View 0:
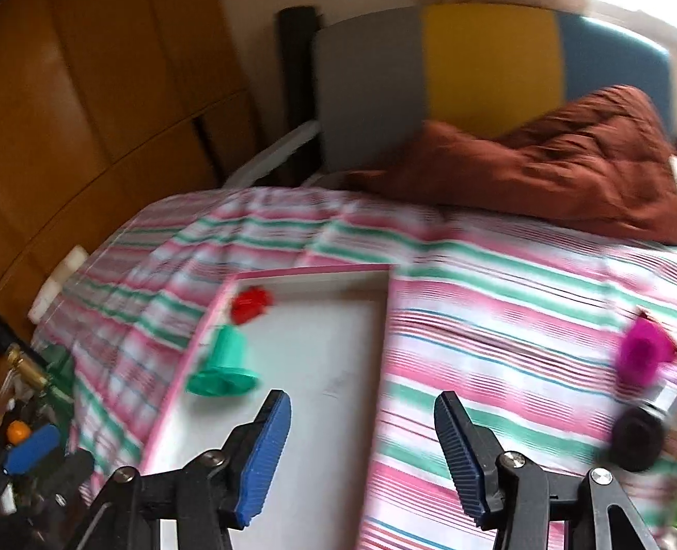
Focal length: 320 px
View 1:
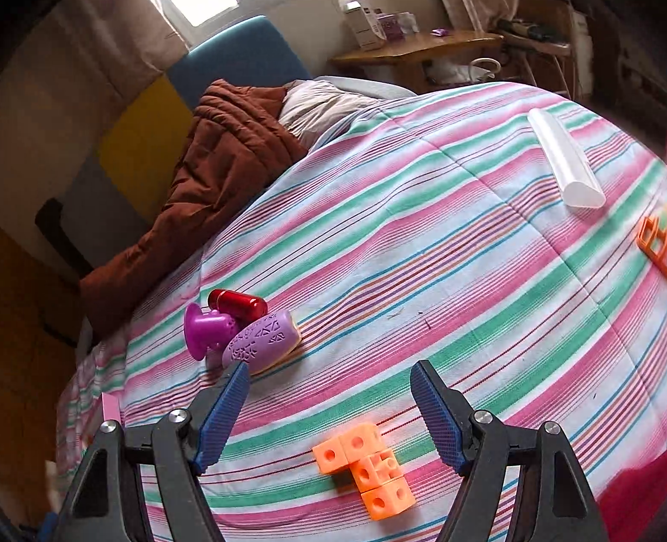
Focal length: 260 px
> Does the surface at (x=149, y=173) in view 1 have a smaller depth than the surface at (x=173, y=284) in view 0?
no
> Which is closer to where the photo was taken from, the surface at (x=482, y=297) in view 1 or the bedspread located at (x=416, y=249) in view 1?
the surface at (x=482, y=297) in view 1
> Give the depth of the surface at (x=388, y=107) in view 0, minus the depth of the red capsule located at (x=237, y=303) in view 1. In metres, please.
0.619 metres
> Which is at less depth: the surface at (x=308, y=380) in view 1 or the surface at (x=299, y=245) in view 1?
the surface at (x=308, y=380) in view 1
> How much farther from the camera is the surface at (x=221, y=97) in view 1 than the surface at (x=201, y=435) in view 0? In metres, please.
0.159 metres
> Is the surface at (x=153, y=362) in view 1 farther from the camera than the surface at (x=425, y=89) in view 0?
no
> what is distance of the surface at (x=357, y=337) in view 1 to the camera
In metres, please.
roughly 0.184 metres
